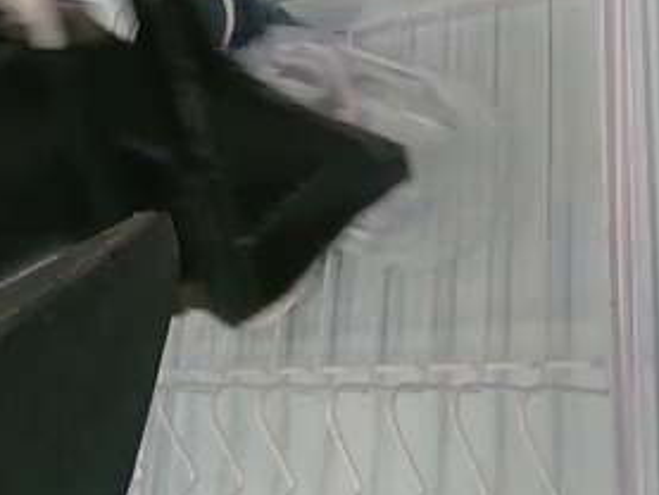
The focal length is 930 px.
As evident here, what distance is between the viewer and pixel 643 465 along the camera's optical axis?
402 millimetres

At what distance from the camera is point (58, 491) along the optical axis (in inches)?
4.55

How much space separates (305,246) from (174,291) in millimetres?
120

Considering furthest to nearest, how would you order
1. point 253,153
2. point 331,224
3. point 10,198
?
1. point 331,224
2. point 253,153
3. point 10,198

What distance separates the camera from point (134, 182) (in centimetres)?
24.5

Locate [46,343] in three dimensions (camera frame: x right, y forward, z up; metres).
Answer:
(-0.031, 0.110, -0.010)

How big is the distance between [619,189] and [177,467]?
11.25 inches

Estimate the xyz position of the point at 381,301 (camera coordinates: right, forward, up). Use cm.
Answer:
(2.8, 49.1, -2.7)

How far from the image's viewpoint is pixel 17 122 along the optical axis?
0.236 m

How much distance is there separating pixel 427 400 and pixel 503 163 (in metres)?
0.124

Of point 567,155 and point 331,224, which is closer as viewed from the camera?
point 331,224

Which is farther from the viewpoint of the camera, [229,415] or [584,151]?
[229,415]

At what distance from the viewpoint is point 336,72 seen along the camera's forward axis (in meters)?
0.302

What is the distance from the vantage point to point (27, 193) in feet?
0.788

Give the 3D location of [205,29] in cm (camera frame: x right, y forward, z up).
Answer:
(-3.0, 23.0, 5.4)

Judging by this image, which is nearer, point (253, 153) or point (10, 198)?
point (10, 198)

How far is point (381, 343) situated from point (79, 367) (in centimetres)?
37.2

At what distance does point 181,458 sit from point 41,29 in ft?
1.180

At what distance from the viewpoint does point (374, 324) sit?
0.491 m

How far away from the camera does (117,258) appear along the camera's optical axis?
13.2cm

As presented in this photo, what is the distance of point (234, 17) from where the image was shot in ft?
1.472

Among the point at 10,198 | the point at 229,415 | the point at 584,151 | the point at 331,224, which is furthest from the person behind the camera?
the point at 229,415

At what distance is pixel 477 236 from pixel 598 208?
6.4 centimetres
